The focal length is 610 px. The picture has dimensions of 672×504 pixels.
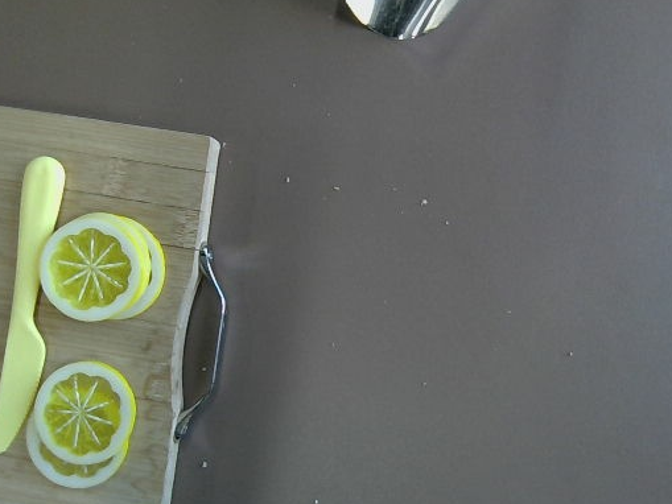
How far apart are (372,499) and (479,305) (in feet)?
0.434

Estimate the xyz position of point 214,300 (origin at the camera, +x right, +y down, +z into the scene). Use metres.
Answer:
(-0.072, 0.029, 0.366)

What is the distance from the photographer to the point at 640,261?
34.4 centimetres

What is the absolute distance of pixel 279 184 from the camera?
0.364 m

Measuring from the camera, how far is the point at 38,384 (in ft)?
1.185

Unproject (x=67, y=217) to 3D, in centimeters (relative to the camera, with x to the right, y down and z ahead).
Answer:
(-15.3, -2.0, 35.7)

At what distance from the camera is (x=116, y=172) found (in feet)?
1.167

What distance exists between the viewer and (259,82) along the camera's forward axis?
0.365m

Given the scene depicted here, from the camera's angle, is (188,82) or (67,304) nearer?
(67,304)

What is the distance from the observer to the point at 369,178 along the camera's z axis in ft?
1.179

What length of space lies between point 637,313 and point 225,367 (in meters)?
0.244

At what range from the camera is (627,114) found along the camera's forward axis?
344 millimetres

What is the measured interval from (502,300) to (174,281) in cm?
18.9

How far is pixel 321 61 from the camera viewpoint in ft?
1.186

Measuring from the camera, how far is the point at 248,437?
36.7cm

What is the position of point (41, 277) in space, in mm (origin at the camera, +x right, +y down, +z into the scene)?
(-163, 14, 347)

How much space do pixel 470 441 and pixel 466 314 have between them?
75 mm

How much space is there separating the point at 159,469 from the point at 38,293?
122mm
